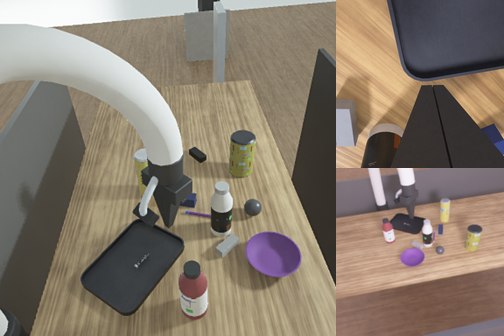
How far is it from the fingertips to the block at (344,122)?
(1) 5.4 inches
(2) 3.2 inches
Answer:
1
